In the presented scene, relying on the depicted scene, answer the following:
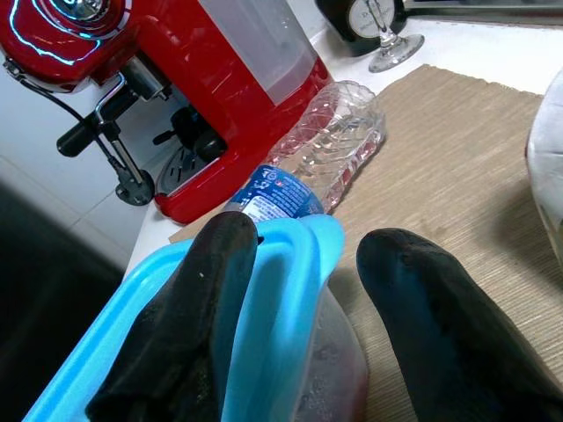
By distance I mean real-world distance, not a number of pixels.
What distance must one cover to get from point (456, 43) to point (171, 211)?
13.07 inches

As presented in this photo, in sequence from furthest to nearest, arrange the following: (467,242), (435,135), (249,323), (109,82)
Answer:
(109,82) → (435,135) → (467,242) → (249,323)

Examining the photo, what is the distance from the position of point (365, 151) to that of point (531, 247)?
0.137 meters

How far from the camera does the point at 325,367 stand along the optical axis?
125 millimetres

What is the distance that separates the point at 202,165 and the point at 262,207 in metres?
0.217

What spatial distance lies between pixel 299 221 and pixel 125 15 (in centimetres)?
27.1

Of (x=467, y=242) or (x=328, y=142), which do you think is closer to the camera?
(x=467, y=242)

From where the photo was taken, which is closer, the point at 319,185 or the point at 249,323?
the point at 249,323

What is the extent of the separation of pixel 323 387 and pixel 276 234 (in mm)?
56

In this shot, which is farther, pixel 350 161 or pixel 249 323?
pixel 350 161

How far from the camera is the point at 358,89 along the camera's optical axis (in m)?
0.275

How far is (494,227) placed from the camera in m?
0.166

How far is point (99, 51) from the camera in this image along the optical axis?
0.309 metres

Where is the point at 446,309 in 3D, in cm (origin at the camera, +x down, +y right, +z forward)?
(1.9, 3.0, 6.5)

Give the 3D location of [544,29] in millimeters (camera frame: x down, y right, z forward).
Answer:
(-129, 193, 263)

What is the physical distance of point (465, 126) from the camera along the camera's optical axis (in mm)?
232

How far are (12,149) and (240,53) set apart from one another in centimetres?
44.5

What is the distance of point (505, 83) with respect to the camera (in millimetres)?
248

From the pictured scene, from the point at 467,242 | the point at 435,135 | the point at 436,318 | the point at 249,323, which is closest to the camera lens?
the point at 436,318

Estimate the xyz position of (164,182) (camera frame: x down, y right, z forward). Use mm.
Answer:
(-28, -147, 448)

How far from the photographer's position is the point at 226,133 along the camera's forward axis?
0.361 metres

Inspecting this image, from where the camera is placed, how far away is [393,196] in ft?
0.739

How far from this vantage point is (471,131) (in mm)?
225
